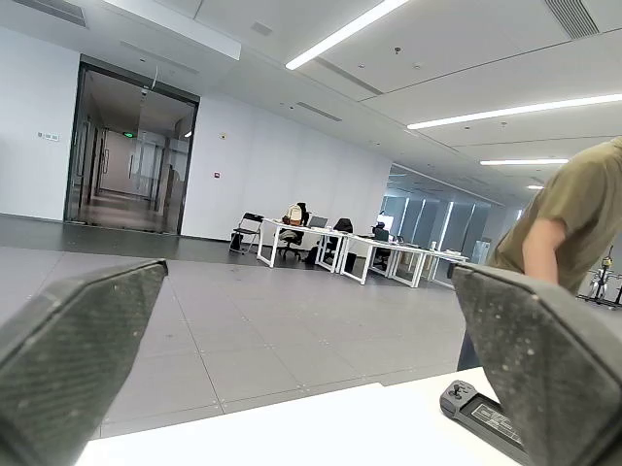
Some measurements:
farther from camera: the point at (x=559, y=234) than the point at (x=98, y=421)?
Yes.

Is the point at (x=586, y=211) out past 20in from the camera?
Yes.

camera to the point at (x=598, y=243) distance pls
Answer in inches.
33.9

Along the viewing direction, how far away is the point at (x=490, y=344)? Answer in inches.
3.1

